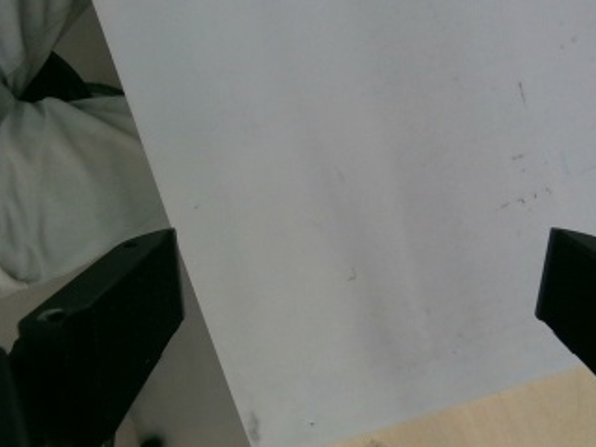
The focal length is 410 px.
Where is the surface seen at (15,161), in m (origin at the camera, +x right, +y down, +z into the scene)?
(-0.257, -0.057, 0.385)

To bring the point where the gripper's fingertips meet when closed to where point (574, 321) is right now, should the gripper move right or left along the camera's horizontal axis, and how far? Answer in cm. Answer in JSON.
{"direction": "right", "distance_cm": 4.5}

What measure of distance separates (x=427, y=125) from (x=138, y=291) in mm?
213

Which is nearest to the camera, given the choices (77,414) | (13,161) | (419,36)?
(77,414)

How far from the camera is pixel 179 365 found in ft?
2.997

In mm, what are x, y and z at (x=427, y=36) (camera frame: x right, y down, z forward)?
(80, -115, 244)

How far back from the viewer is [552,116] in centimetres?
24.0

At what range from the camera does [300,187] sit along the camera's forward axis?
25.5 centimetres

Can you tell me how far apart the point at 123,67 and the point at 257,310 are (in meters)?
0.174

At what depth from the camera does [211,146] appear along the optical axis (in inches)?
10.15

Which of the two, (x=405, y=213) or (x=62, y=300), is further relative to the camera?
(x=405, y=213)

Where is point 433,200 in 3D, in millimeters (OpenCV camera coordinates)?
(85, -15, 249)

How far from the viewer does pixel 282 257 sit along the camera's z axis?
258mm

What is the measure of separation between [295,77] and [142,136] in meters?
0.103

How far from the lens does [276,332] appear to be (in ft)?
0.856

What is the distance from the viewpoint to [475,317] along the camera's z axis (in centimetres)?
25.0

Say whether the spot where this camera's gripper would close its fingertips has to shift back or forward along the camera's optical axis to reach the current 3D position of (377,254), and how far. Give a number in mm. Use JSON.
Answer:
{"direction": "forward", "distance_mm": 142}

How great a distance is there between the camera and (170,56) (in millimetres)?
257

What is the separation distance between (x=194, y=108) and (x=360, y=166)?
0.360 ft

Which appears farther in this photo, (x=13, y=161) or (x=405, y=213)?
(x=13, y=161)

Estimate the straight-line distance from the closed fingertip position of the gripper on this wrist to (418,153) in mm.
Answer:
157

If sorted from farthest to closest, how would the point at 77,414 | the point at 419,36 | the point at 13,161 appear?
the point at 13,161 → the point at 419,36 → the point at 77,414

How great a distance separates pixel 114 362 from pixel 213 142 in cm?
20.0

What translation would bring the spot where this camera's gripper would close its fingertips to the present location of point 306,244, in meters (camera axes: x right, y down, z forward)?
(-0.010, 0.007, 0.145)

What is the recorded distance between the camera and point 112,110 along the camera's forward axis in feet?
1.352

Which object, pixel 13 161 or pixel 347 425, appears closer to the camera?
pixel 347 425
